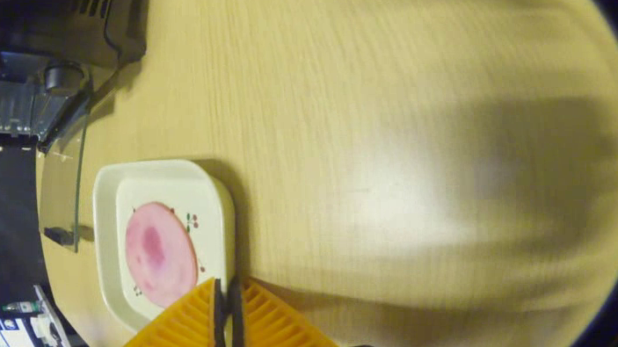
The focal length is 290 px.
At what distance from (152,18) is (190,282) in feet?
0.87

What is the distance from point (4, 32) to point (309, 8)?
21.8cm

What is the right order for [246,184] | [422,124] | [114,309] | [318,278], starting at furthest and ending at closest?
[114,309]
[246,184]
[318,278]
[422,124]

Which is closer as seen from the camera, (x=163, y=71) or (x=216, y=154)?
(x=216, y=154)

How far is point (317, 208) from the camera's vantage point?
0.13m

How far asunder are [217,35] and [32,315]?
145.5 cm

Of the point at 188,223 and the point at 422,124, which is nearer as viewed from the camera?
the point at 422,124

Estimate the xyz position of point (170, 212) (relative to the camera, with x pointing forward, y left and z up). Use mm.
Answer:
(167, 89, -30)

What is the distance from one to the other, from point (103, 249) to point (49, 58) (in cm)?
19.1

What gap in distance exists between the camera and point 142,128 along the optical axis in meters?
0.20

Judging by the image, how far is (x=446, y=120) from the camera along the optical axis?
0.10 m

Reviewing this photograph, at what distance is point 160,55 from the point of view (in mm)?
192

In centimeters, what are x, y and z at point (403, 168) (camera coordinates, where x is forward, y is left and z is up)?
(11.4, -4.0, 0.2)

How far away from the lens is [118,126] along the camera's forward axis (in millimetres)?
222

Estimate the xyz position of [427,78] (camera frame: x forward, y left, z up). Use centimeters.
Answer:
(10.7, -5.3, 4.3)

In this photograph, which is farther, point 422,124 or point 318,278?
point 318,278

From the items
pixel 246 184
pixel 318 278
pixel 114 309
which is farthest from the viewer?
pixel 114 309

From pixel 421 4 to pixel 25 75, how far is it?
0.28 meters

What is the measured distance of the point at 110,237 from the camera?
7.66 inches

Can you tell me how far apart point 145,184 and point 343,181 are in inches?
5.82

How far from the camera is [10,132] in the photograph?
0.837 ft

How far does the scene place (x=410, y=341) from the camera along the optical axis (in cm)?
10.5

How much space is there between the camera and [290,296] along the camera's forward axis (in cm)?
13.7
